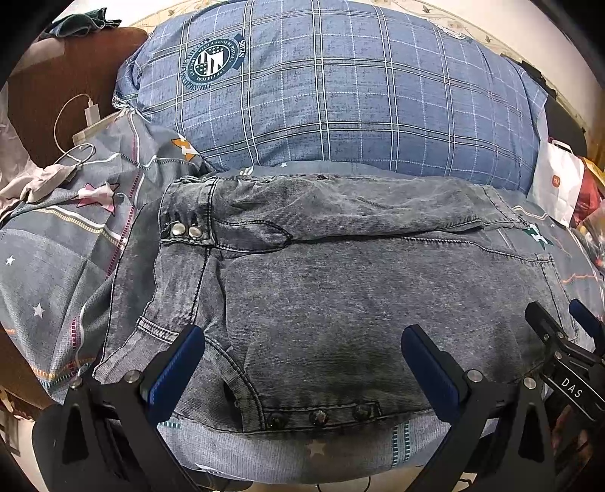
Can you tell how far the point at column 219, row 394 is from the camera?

0.145 m

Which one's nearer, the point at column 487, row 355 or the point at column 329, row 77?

The point at column 487, row 355

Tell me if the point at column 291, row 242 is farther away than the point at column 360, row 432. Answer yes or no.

Yes

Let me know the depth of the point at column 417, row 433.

0.123 m

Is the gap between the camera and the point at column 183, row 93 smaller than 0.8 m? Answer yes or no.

Yes

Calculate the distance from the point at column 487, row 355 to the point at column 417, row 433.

0.098 m

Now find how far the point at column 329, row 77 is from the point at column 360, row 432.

0.605 m

